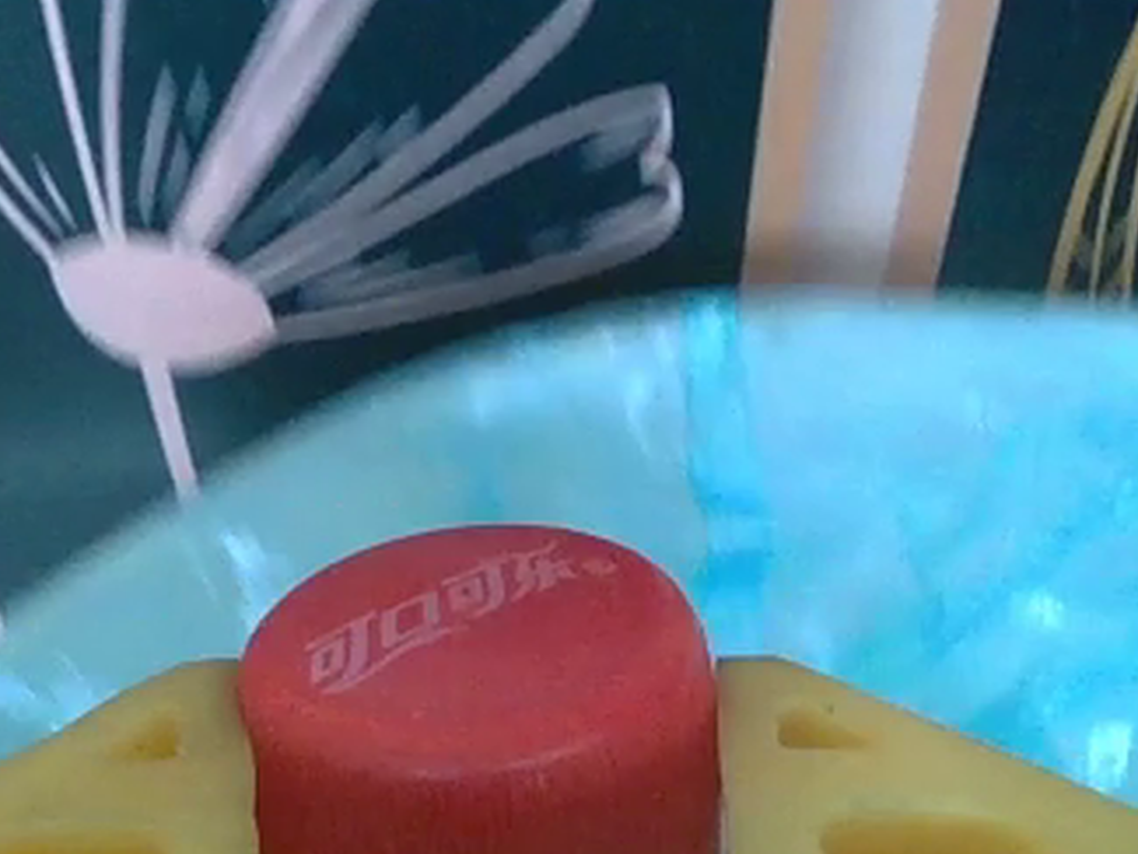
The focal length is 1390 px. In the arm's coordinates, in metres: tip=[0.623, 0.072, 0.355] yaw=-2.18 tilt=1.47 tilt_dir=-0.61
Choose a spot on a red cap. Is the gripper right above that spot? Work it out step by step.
Red cap: at (481, 708)
Going straight down, the gripper lands at: (484, 752)
Error right in the picture ≈ -0.001 m
Error up in the picture ≈ -0.011 m (measured parallel to the ground, though from here the point appears above the landing spot)
Picture right, in the arm's axes = (cos(yaw), sin(yaw)) = (cos(-2.18), sin(-2.18)) = (-0.572, -0.820)
Picture up, in the arm's axes = (-sin(yaw), cos(yaw)) = (0.820, -0.572)
Move = error right · picture right + error up · picture up = -0.001 · (-0.572, -0.820) + (-0.011) · (0.820, -0.572) = (-0.008, 0.007) m
New position = tip + move = (0.623, 0.072) + (-0.008, 0.007) = (0.615, 0.079) m
Length of the move = √((-0.008)² + 0.007²) = 0.011 m
Lined up (within 0.02 m)? 0.011 < 0.02, so yes
